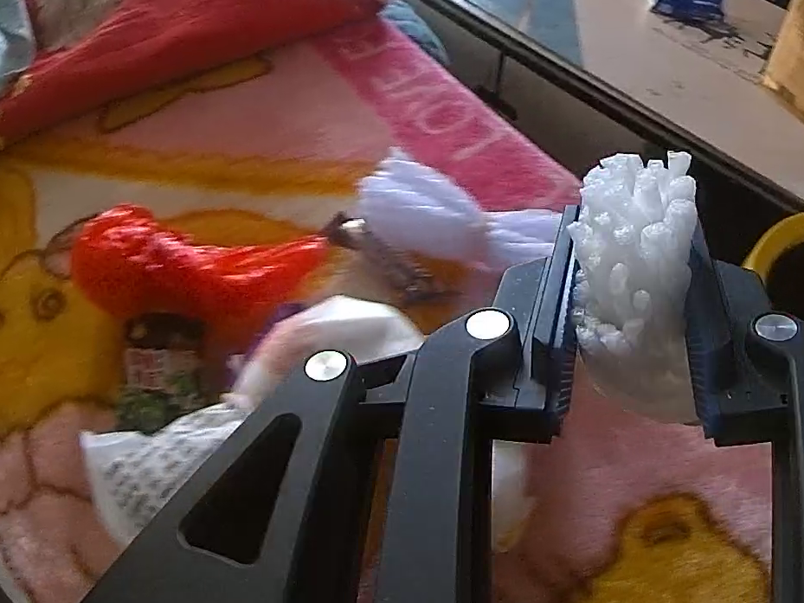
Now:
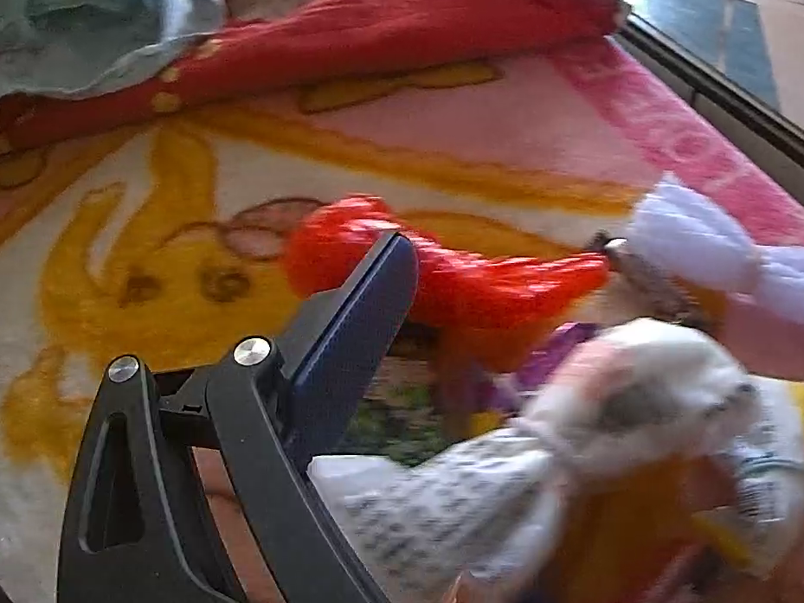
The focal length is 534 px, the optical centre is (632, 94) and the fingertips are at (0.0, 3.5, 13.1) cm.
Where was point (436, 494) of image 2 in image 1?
[159, 458]
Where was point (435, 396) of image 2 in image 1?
[198, 382]
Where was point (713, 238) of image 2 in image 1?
[432, 209]
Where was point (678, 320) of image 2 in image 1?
[404, 293]
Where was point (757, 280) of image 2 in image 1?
[485, 247]
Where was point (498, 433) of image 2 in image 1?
[213, 407]
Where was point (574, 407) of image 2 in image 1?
[263, 380]
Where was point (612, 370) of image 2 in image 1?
[294, 346]
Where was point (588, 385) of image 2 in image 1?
[275, 360]
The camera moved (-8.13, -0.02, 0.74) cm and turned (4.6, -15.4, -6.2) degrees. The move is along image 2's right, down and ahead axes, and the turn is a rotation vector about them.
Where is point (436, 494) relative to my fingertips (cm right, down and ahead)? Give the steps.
In image 1: (159, 458)
Lens distortion: too large to triangulate
Depth ≈ 10.5 cm
Right of the camera ≈ -5.2 cm
Down from the camera ≈ 10.7 cm
From the fingertips = (right, down, depth) - fingertips = (-5.2, 10.7, 10.5) - (0.0, 3.5, 13.1) = (-5.2, 7.2, -2.6) cm
If I closed now, would that point be between the fingertips? no
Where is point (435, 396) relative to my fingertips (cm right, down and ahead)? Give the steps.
In image 1: (198, 382)
Lens distortion: too large to triangulate
Depth ≈ 18.2 cm
Right of the camera ≈ -8.1 cm
Down from the camera ≈ 12.4 cm
From the fingertips = (right, down, depth) - fingertips = (-8.1, 12.4, 18.2) - (0.0, 3.5, 13.1) = (-8.1, 8.9, 5.1) cm
If I closed now, would that point be between the fingertips? no
